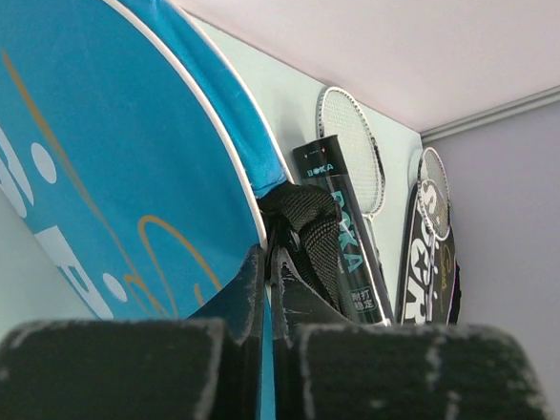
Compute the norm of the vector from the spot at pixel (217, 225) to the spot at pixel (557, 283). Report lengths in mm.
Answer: 950 mm
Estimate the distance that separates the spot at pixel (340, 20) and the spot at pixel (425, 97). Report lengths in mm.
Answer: 361 mm
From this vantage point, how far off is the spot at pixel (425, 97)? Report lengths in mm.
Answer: 791 mm
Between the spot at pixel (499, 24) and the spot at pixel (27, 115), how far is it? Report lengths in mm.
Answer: 639 mm
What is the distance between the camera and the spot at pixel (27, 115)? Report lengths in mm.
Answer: 190 mm
